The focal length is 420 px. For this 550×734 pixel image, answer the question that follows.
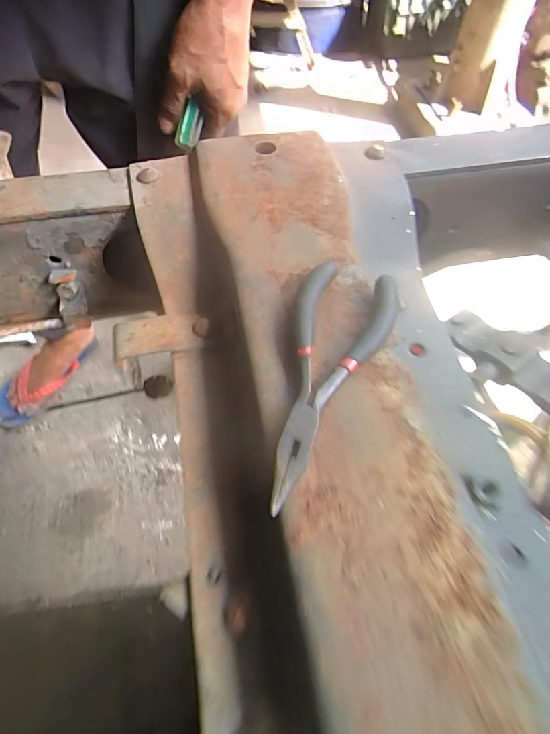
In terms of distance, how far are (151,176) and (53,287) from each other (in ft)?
0.37

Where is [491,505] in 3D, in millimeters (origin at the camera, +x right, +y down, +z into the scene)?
(93, 59, 178)

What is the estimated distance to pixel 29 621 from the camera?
0.79 metres

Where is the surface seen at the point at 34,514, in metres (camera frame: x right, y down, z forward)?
(-0.311, 0.190, 0.537)

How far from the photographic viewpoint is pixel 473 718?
0.399ft

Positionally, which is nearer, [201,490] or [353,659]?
[353,659]

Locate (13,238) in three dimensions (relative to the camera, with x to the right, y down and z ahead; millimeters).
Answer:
(-173, -85, 274)

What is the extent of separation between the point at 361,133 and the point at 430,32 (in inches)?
17.44

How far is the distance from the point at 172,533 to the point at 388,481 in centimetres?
43.7

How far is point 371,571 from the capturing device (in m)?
0.14

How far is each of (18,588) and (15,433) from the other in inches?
17.78

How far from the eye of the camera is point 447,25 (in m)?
1.48

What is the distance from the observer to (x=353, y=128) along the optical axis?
4.904 ft

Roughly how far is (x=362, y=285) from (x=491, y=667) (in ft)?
0.53

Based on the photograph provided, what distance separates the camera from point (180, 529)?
525mm

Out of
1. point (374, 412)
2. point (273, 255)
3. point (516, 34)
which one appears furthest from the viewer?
point (516, 34)

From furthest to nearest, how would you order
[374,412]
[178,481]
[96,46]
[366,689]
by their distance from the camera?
[178,481] > [96,46] > [374,412] > [366,689]

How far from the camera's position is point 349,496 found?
156 millimetres

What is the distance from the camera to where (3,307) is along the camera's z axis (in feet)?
1.04

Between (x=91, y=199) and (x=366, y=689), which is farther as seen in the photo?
(x=91, y=199)

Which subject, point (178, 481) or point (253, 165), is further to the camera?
point (178, 481)

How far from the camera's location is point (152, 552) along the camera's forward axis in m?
0.52

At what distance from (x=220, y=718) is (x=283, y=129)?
5.878ft
